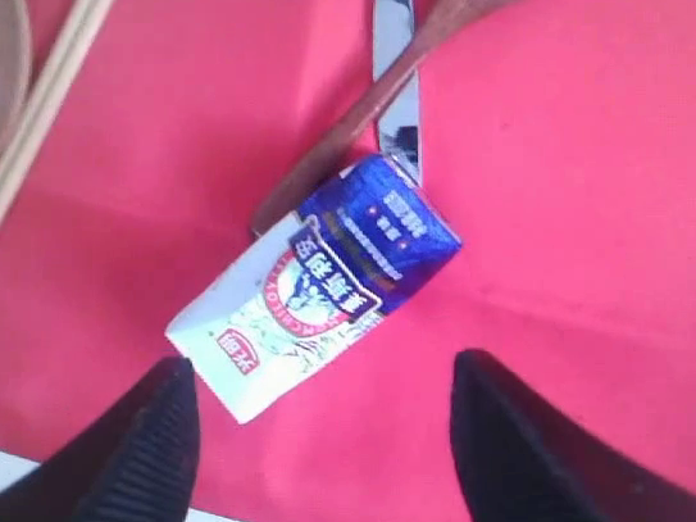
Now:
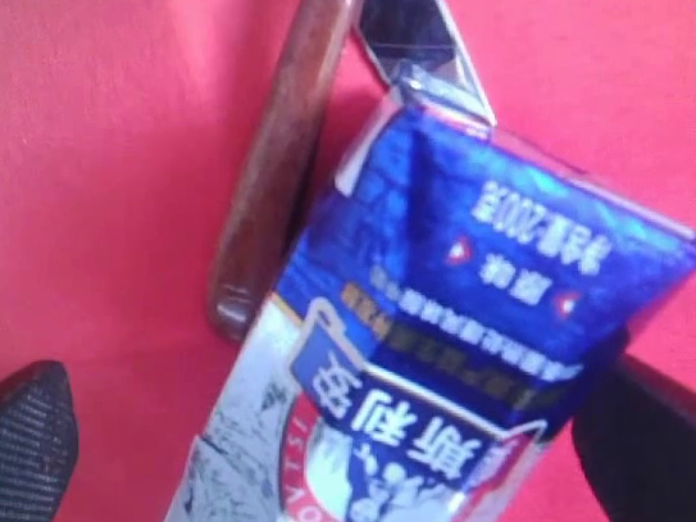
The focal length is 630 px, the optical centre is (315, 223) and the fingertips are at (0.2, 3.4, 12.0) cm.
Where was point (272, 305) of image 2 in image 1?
[291, 214]
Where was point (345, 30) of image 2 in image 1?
[370, 119]
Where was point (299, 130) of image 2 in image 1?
[334, 152]
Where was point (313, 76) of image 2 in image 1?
[349, 132]
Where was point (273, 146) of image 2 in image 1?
[319, 155]
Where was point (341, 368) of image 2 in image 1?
[311, 241]
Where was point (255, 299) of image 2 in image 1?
[282, 212]
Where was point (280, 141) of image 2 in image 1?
[323, 154]
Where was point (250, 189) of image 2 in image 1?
[300, 169]
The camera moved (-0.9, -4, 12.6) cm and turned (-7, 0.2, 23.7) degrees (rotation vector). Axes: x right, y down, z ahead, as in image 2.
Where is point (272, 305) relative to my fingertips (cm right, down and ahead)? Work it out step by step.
Match in image 1: (291, 214)
Lens distortion: small
Without the rotation = (291, 214) rotated by (7, -0.2, -23.7) degrees = (271, 150)
Disparity in y = 150 - 305 = -155 px
Pixels from centre = 150 - 223 = -73 px
Depth = (focal length * move down - pixels from centre * move ahead) / disparity = (630 * (-4) - (-73) * 12.6) / (-155) = (-2520 - (-919.8)) / (-155) = -1600.2 / (-155) = 10.3 cm
Right of the camera = (x - centre x) * depth / focal length = (272 - 315) * 10.3 / 630 = -0.7 cm
Down from the camera = (y - centre y) * depth / focal length = (305 - 223) * 10.3 / 630 = 1.3 cm
Offset = (right, down, depth) - fingertips = (-0.7, 1.3, 10.3) - (0.2, 3.4, 12.0) = (-0.9, -2.1, -1.7) cm
Is that point where the fingertips would close? no
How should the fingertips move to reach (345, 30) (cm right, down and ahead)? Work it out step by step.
Match in image 1: (370, 119)
Lens distortion: small, but the parallax is too slight for a reliable depth
Depth ~ 11.4 cm
Right of the camera = (x - centre x) * depth / focal length = (345 - 315) * 11.4 / 630 = 0.5 cm
Down from the camera = (y - centre y) * depth / focal length = (30 - 223) * 11.4 / 630 = -3.5 cm
Offset = (right, down, depth) - fingertips = (0.5, -3.5, 11.4) - (0.2, 3.4, 12.0) = (0.3, -6.9, -0.6) cm
Is that point where the fingertips would close? no
